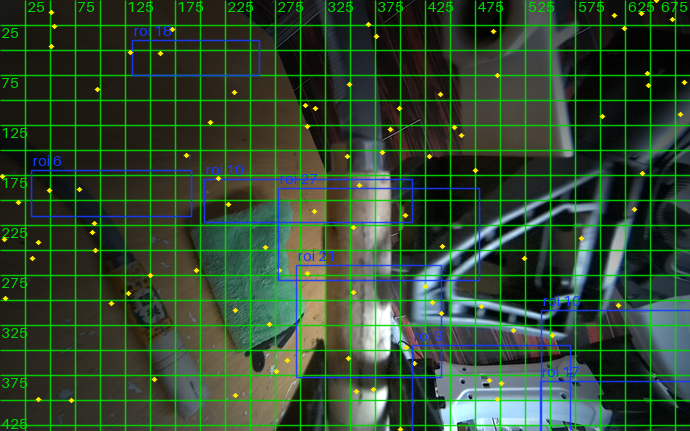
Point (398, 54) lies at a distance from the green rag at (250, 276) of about 55.7 centimeters.
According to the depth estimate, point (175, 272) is 23.9 centimeters from the camera.
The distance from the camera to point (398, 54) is 56.2 centimeters.
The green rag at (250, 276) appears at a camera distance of 26.3 centimeters.
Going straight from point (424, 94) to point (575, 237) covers 55.5 centimeters.
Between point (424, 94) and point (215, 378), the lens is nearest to point (215, 378).
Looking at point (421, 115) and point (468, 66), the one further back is point (421, 115).
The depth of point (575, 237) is 8.9 centimeters.
